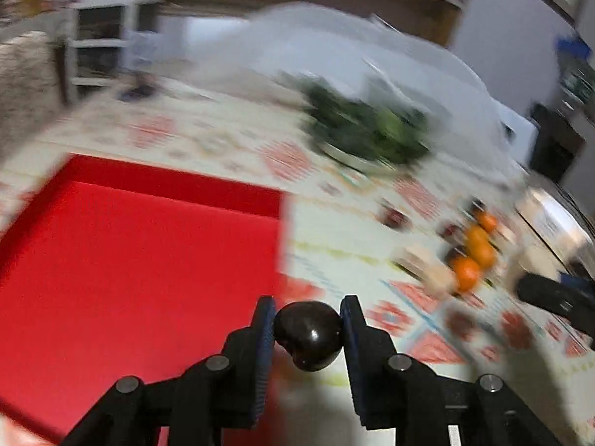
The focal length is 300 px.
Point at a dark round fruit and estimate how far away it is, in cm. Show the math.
Position in the image: (306, 328)
Edges: (287, 351), (336, 312)
Apparent span = √((336 − 287)² + (351 − 312)²) = 63 px
Actual span ≈ 2.4 cm
Distance = focal length × actual span ÷ apparent span = 300 × 2.4 ÷ 63 = 11.4 cm
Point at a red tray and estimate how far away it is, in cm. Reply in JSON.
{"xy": [128, 268], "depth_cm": 19.9}
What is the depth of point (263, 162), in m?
0.36
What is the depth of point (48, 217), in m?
0.20
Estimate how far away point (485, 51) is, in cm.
118.4
